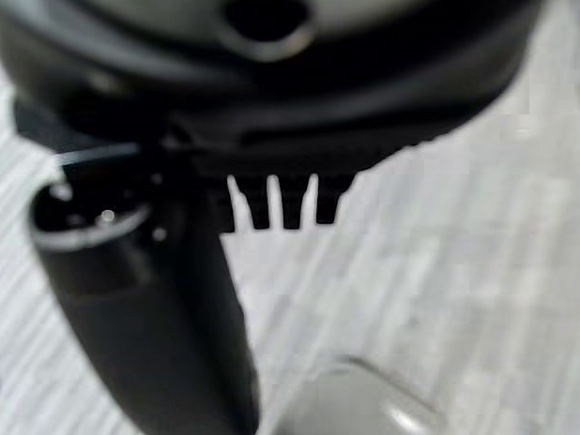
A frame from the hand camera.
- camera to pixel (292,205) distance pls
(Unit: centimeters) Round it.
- 19 centimetres.
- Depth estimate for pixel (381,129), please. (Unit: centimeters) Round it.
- 6 centimetres.
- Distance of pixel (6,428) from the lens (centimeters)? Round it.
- 75 centimetres.
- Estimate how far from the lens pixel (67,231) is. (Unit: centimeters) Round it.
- 5 centimetres.
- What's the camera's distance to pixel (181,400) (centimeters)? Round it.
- 7 centimetres.
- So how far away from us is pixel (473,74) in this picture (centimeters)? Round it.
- 6 centimetres.
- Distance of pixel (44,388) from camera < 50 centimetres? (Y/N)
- N.
